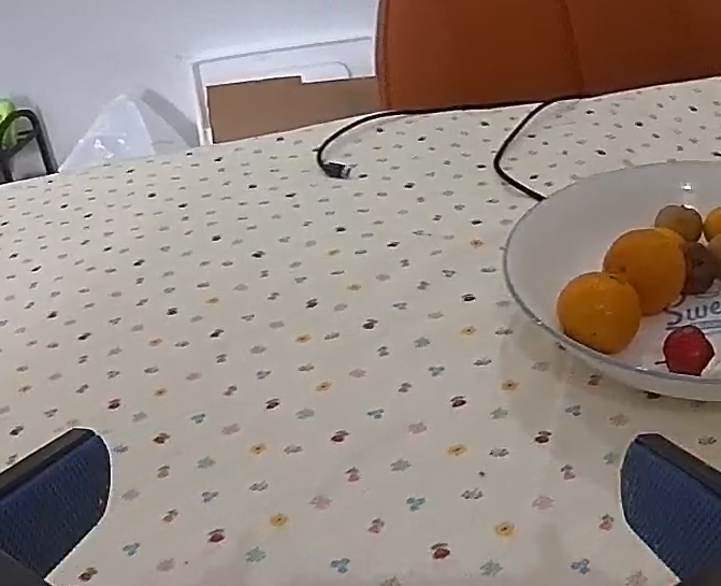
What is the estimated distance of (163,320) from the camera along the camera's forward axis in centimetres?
47.4

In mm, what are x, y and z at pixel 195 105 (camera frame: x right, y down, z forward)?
(-422, -474, 1979)

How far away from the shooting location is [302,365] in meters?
0.411

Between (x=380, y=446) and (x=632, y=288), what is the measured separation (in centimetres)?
13.6

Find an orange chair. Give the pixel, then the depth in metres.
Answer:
(574, 9), 0.813 metres

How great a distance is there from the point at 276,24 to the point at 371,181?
4.595ft

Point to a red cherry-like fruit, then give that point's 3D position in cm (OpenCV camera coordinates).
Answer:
(685, 348), at (14.1, 2.5, 32.9)

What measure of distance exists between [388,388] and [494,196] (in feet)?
0.676

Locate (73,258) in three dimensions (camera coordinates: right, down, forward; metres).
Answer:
(-0.214, -0.024, 0.572)

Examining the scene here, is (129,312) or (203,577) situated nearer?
(203,577)

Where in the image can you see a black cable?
[335, 169]

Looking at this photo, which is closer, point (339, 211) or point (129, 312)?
point (129, 312)

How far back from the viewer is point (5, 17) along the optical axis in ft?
6.189

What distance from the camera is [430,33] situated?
739 mm

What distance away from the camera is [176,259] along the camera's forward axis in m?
0.537

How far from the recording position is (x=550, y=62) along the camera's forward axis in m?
0.809

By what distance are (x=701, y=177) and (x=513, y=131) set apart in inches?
8.06

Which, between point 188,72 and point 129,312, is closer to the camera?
point 129,312

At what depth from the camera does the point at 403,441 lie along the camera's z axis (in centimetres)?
35.0

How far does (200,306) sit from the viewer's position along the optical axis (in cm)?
47.9
